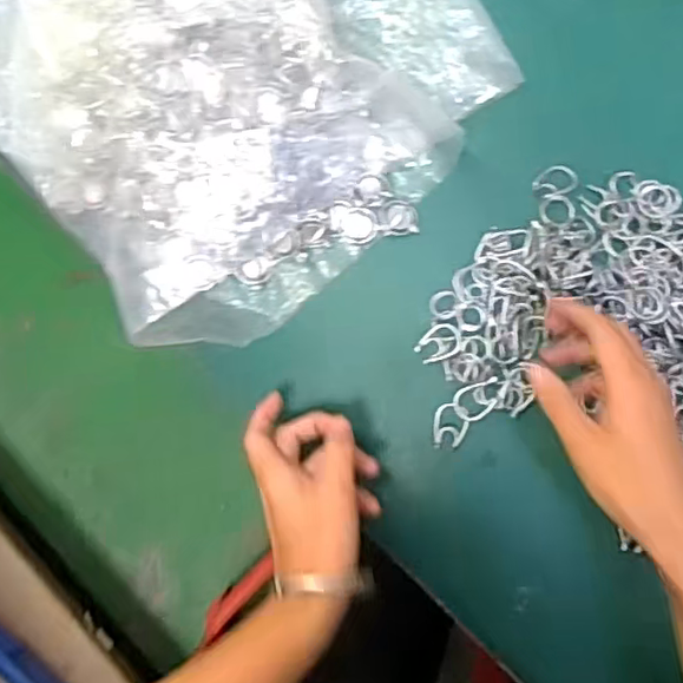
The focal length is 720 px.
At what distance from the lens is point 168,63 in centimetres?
46.1

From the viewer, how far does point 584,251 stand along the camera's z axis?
481 mm

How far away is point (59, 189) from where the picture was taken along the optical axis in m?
0.524

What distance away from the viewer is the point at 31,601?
1.124 m

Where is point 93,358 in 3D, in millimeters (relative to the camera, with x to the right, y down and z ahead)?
(-468, 17, 1367)

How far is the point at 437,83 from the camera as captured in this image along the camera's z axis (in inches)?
19.47

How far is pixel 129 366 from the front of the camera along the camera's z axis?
1.394m

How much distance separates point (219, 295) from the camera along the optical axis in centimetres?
51.9

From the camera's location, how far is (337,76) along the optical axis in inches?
19.62

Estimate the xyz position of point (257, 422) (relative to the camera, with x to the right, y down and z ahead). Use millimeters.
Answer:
(-54, 48, 471)

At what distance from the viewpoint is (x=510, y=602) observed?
1.629ft
